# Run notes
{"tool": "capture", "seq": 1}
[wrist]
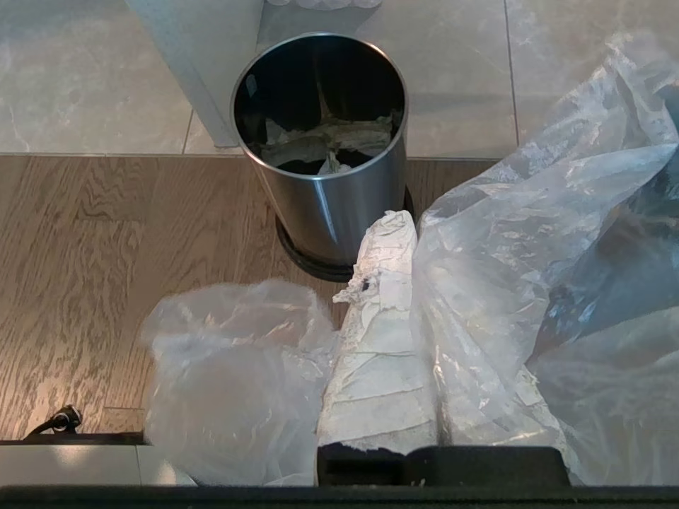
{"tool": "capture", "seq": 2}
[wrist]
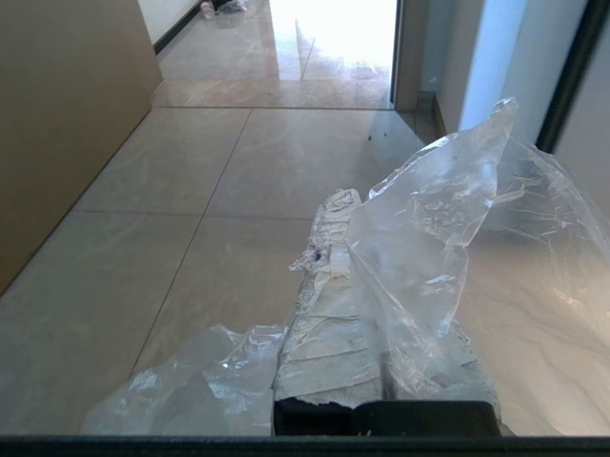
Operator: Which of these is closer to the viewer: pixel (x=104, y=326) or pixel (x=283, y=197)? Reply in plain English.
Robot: pixel (x=104, y=326)
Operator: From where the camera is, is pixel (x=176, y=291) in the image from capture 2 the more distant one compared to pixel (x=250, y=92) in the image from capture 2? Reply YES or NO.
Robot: NO
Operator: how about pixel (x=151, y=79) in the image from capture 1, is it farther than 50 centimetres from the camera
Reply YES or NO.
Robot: YES
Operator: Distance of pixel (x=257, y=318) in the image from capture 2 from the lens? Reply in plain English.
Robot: Pixel (x=257, y=318) in the image from capture 2 sits about 90.5 centimetres away.
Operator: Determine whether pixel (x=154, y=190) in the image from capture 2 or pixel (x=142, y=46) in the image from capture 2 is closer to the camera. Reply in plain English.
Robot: Pixel (x=154, y=190) in the image from capture 2 sits closer.
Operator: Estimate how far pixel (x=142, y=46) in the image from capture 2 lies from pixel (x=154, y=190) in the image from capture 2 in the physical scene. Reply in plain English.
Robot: About 71.4 centimetres apart.
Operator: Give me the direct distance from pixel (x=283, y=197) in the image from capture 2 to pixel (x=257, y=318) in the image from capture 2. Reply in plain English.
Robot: Best guess: 41.5 centimetres.
